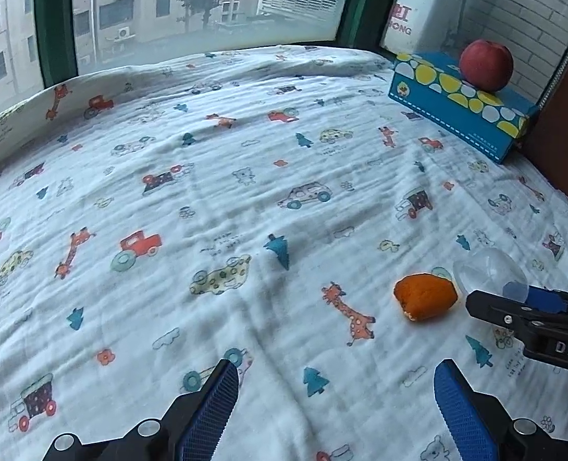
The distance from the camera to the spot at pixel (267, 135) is 36.2 centimeters.
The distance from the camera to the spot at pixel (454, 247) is 26.8 centimeters.
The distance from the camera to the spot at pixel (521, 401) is 16.5 centimeters.
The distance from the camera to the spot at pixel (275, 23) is 55.3 centimeters.
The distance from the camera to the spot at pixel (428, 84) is 41.9 centimeters.
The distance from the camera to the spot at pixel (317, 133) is 37.6 centimeters.
